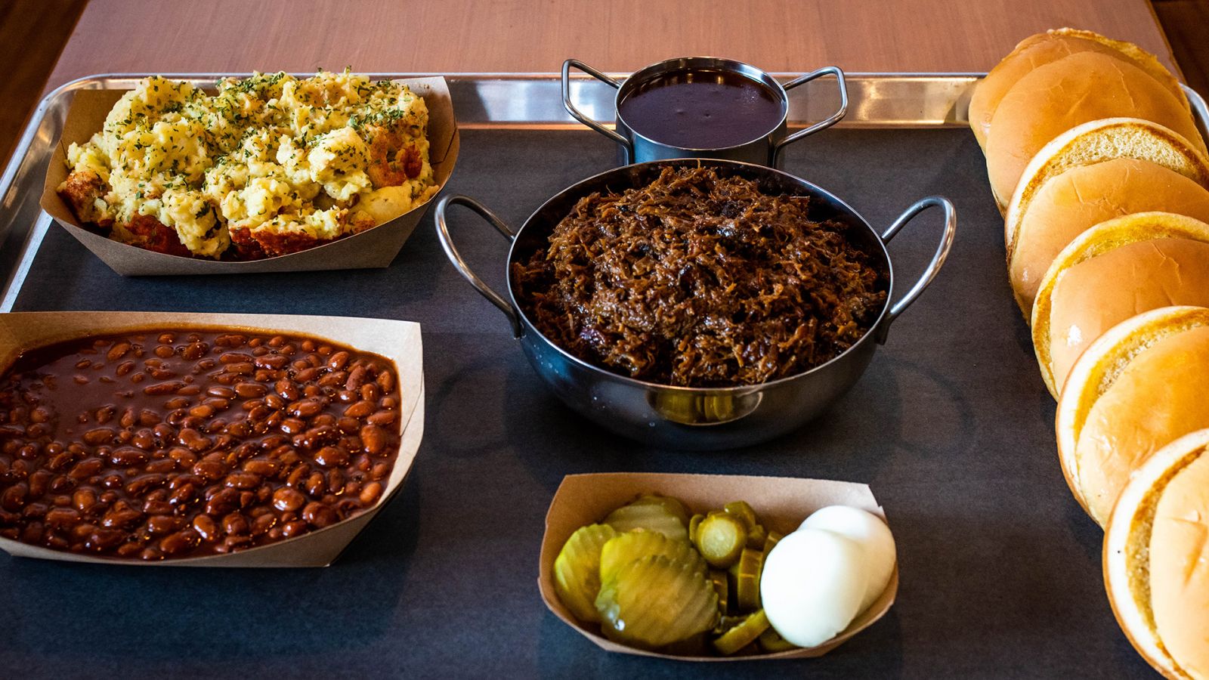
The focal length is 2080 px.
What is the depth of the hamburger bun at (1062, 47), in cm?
136.5
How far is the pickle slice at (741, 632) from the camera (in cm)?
110.2
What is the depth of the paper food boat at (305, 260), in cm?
129.2
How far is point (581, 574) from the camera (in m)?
1.112
